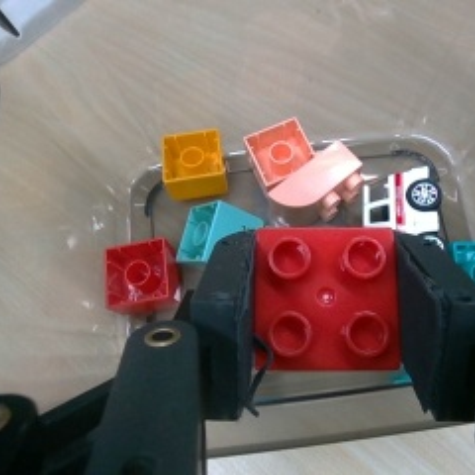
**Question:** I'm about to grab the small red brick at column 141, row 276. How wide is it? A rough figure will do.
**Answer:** 4 cm

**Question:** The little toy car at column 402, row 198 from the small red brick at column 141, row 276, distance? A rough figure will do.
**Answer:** 13 cm

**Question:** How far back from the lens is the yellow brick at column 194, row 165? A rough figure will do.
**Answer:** 23 cm

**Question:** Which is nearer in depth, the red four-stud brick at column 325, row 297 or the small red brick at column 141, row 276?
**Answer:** The red four-stud brick

